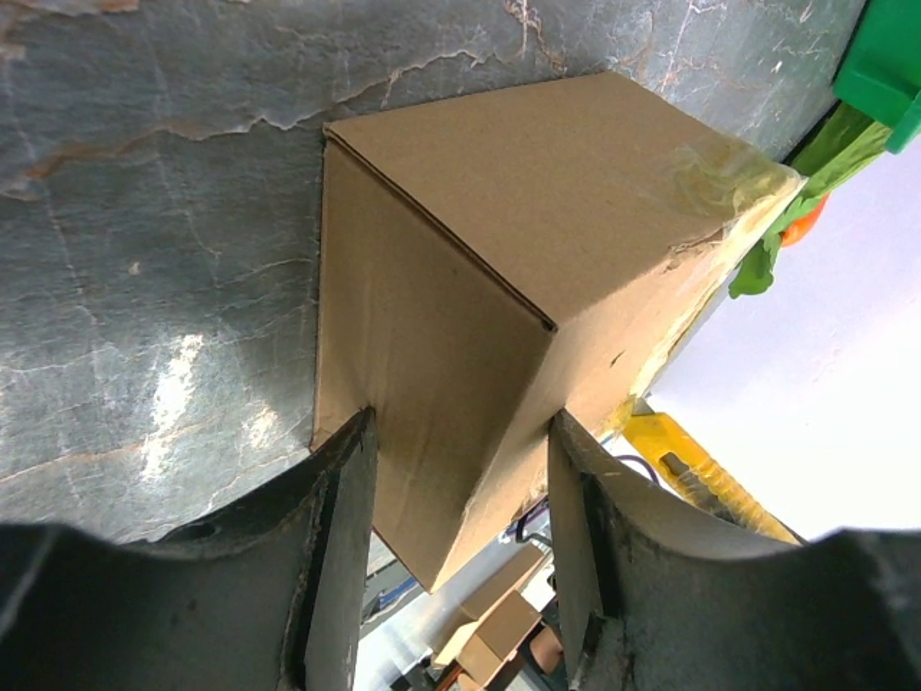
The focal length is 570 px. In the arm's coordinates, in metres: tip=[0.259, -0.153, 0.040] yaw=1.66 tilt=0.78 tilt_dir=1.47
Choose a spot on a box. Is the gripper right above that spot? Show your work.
Box: pixel (525, 244)
Spot straight below the gripper: (460, 420)
Error right in the picture ≈ 0.008 m
Error up in the picture ≈ 0.067 m
Picture right, in the arm's axes = (cos(yaw), sin(yaw)) = (cos(1.66), sin(1.66)) = (-0.089, 0.996)
Picture up, in the arm's axes = (-sin(yaw), cos(yaw)) = (-0.996, -0.089)
Move = error right × picture right + error up × picture up = 0.008 × (-0.089, 0.996) + 0.067 × (-0.996, -0.089) = (-0.067, 0.002) m
Target = tip + move = (0.259, -0.153) + (-0.067, 0.002) = (0.192, -0.151) m
Distance to move = √((-0.067)² + 0.002²) = 0.067 m
Lined up (within 0.02 m)? 0.067 ≥ 0.02, so no
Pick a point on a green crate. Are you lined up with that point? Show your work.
Green crate: pixel (878, 79)
Spot straight below the gripper: (460, 420)
Error right in the picture ≈ 0.357 m
Error up in the picture ≈ -0.062 m (measured parallel to the ground, though from here the point appears above the landing spot)
Picture right, in the arm's axes = (cos(yaw), sin(yaw)) = (cos(1.66), sin(1.66)) = (-0.089, 0.996)
Picture up, in the arm's axes = (-sin(yaw), cos(yaw)) = (-0.996, -0.089)
Move = error right × picture right + error up × picture up = 0.357 × (-0.089, 0.996) + (-0.062) × (-0.996, -0.089) = (0.030, 0.361) m
Target = tip + move = (0.259, -0.153) + (0.030, 0.361) = (0.289, 0.208) m
Distance to move = √(0.030² + 0.361²) = 0.362 m
Lined up (within 0.02 m)? 0.362 ≥ 0.02, so no
